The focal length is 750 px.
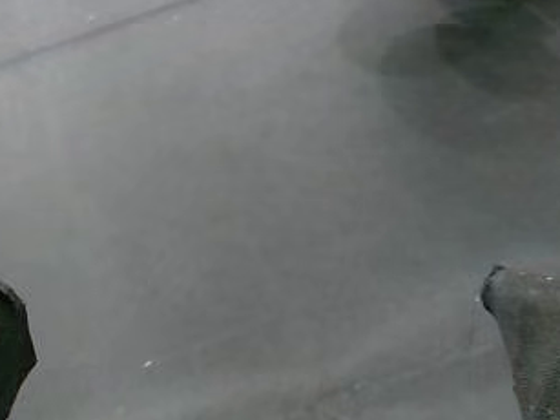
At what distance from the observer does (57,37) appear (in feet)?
1.04

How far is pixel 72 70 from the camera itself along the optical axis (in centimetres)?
29.6

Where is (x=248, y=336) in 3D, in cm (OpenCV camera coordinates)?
(-0.8, 3.3, 19.2)

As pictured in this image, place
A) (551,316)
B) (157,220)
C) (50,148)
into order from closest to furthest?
(551,316) → (157,220) → (50,148)

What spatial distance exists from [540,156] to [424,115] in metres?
0.04

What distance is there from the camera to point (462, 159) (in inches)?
8.66

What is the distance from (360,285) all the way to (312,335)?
1.9cm

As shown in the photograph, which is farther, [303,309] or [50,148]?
[50,148]

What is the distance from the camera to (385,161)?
0.23 m

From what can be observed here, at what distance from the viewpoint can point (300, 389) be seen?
178 millimetres

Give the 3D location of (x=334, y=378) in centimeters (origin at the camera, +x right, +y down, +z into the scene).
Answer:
(1.3, 4.1, 17.9)

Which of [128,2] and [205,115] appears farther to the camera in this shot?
[128,2]

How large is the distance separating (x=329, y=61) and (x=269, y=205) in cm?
6.9

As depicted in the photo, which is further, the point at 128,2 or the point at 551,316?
the point at 128,2

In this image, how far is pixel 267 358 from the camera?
186 mm

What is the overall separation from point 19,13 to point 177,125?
132 mm

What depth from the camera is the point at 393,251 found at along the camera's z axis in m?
0.20

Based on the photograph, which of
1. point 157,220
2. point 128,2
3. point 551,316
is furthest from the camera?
point 128,2

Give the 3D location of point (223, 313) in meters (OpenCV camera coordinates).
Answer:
(-0.015, 0.028, 0.198)

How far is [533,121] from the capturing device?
224 mm

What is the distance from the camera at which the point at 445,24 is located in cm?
26.6
